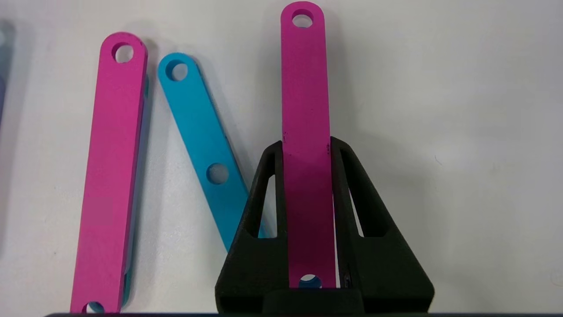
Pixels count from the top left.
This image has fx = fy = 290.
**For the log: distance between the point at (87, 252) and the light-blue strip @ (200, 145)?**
Roughly 0.066 m

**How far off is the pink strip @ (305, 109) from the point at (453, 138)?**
Roughly 0.075 m

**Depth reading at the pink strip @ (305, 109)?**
Roughly 0.124 m

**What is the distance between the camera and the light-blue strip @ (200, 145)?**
Roughly 0.130 m

